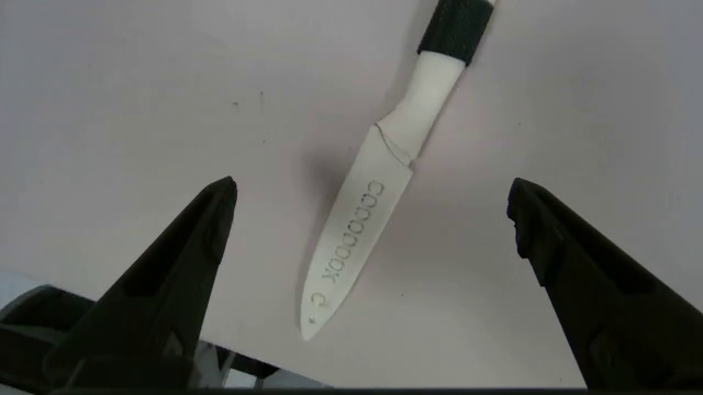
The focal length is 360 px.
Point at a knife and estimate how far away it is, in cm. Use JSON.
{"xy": [374, 209], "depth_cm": 15.4}
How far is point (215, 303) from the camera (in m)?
0.183
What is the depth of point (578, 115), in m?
0.150
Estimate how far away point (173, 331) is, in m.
0.076
